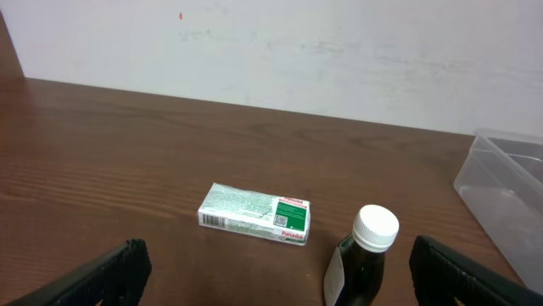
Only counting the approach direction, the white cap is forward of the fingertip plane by 82 mm.
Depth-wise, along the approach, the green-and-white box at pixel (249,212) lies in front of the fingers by 174 mm.
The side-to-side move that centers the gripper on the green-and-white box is 26 mm left.
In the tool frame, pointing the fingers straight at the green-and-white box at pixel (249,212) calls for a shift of 26 mm left and 121 mm down.
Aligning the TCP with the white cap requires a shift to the right.
